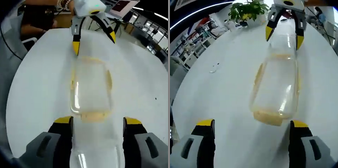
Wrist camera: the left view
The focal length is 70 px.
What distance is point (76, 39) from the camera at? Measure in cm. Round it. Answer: 19 cm.
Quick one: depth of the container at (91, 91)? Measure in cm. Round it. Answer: 20 cm.
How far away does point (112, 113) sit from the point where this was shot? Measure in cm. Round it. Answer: 17 cm.
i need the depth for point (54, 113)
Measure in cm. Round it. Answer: 16 cm.
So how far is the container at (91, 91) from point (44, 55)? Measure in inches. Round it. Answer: 9 in.
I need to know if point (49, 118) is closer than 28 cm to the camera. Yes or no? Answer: Yes.
